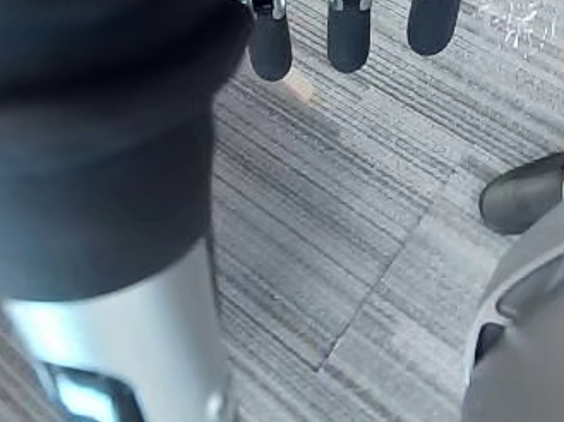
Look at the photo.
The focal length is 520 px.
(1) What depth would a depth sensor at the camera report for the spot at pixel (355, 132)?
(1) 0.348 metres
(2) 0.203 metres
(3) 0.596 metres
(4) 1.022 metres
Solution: 3
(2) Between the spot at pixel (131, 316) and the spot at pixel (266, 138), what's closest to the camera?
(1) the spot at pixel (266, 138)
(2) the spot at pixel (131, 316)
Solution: 2
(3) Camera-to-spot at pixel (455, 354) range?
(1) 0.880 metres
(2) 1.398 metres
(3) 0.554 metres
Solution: 3
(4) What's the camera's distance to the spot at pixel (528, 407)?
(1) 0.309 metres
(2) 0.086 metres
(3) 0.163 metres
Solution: 3
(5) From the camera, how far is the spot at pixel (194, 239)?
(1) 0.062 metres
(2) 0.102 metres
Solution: 1
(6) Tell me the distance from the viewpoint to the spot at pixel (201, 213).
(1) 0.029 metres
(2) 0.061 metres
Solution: 2
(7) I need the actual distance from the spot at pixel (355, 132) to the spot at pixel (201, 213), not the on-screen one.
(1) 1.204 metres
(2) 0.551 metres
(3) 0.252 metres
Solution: 2
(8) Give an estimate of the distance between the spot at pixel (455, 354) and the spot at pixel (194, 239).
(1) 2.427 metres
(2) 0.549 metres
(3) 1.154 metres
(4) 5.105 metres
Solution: 2
